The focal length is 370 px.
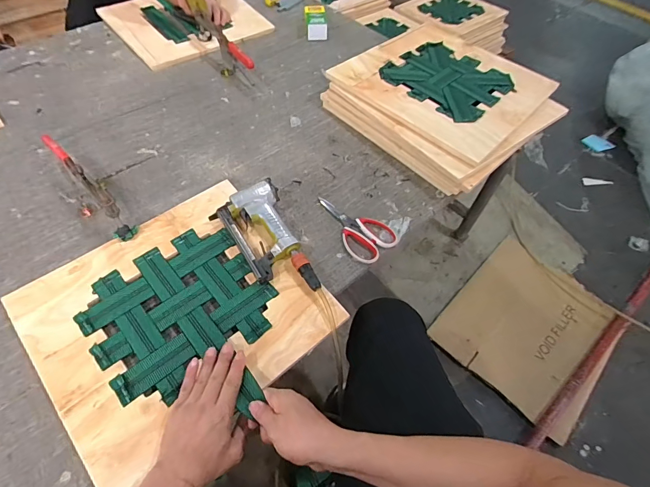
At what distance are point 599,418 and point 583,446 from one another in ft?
0.30

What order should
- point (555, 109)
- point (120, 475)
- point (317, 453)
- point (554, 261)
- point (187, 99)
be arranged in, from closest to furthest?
point (317, 453) < point (120, 475) < point (555, 109) < point (187, 99) < point (554, 261)

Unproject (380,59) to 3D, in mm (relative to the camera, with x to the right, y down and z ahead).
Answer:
(143, -474, 942)

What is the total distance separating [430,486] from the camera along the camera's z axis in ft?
1.32

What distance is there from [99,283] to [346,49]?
0.94 m

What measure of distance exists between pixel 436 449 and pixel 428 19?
6.530ft

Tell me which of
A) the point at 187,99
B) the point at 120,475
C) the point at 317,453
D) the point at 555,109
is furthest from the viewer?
the point at 187,99

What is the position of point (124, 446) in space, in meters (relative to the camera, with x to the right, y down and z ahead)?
(-0.275, 0.279, 0.502)

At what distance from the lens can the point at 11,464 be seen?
0.50 meters

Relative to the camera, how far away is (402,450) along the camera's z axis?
0.42 m

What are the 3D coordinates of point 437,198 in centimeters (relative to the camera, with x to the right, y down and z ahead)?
(24.9, -9.9, 80.7)

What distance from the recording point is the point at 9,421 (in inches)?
20.85

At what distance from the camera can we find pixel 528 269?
1297mm

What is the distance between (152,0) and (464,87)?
1064 mm

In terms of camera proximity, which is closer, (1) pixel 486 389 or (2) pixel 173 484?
(2) pixel 173 484

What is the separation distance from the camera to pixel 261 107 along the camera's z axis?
3.167ft

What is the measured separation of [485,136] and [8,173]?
103.2cm

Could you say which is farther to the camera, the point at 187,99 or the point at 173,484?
the point at 187,99

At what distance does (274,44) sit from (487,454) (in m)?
1.16

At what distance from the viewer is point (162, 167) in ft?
2.69

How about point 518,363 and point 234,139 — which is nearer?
point 234,139

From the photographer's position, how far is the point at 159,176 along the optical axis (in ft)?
2.63

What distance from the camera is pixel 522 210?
1.47 m
